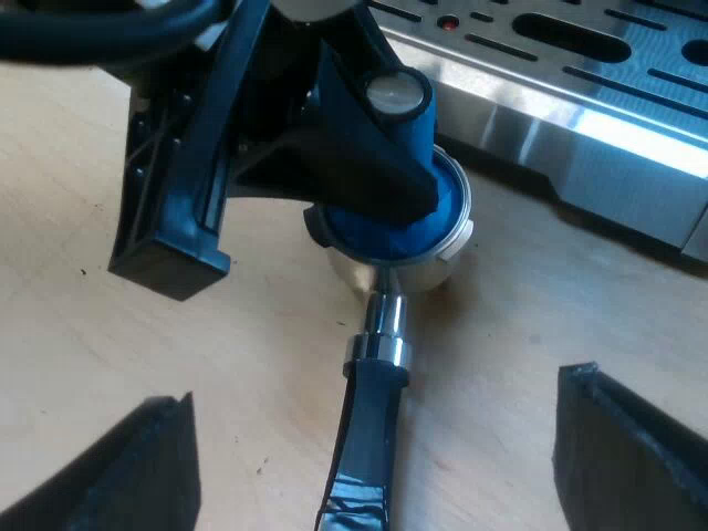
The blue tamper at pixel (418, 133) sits 21cm from the camera.
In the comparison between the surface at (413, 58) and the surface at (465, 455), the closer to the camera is the surface at (465, 455).
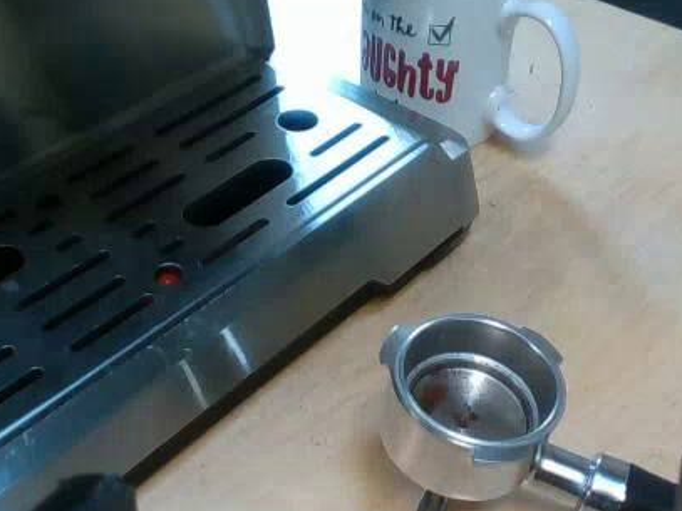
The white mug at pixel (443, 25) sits 50cm from the camera.
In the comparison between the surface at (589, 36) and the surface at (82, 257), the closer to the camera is the surface at (82, 257).
